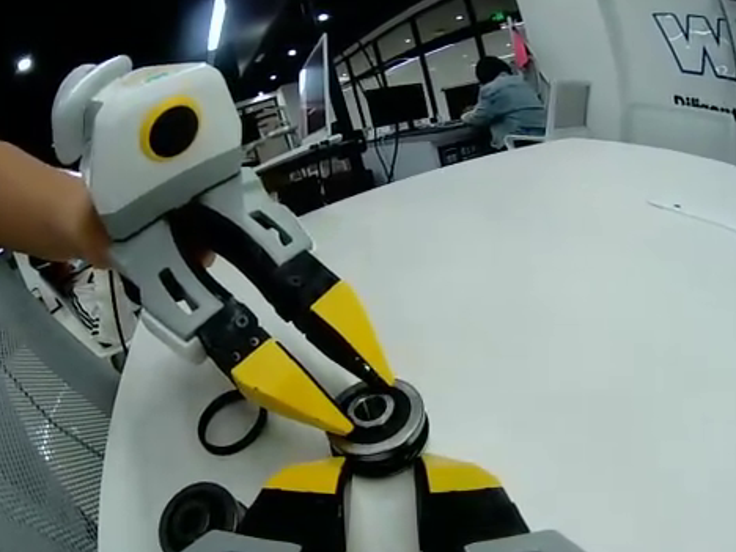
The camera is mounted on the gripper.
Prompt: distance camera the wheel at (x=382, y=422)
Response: 11.9 cm

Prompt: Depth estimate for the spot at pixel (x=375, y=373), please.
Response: 13.3 cm

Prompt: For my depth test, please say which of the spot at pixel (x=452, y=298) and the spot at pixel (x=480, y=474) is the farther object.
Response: the spot at pixel (x=452, y=298)

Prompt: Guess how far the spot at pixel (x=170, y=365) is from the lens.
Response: 23.4 cm

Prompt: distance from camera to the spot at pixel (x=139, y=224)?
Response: 12.3 cm

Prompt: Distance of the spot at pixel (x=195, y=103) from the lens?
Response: 11.0 cm

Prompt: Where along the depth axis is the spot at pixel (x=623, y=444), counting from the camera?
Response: 9.0 cm

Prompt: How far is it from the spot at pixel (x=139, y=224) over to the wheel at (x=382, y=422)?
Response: 13.5 cm

